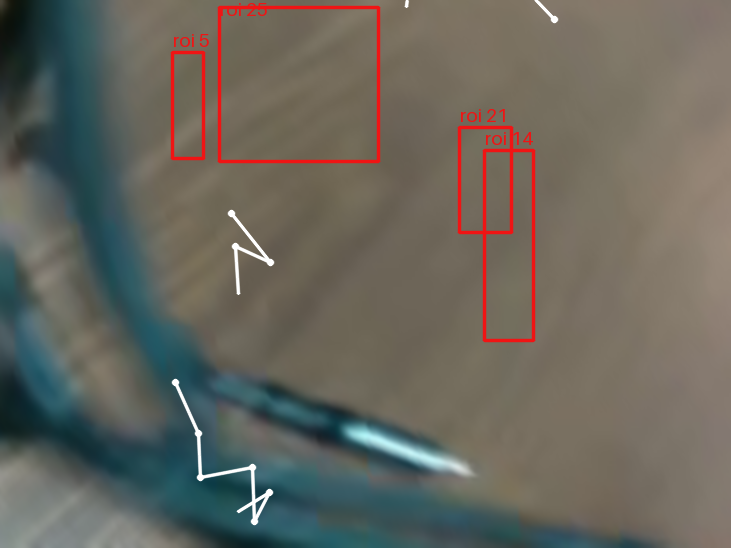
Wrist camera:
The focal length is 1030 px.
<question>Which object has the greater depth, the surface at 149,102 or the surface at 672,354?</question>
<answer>the surface at 672,354</answer>
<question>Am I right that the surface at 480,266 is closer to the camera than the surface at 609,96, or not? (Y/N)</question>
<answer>Y</answer>
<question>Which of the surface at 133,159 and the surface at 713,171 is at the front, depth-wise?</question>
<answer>the surface at 133,159</answer>
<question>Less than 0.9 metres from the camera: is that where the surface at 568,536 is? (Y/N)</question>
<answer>Y</answer>
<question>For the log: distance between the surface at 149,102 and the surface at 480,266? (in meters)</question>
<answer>about 0.168 metres</answer>
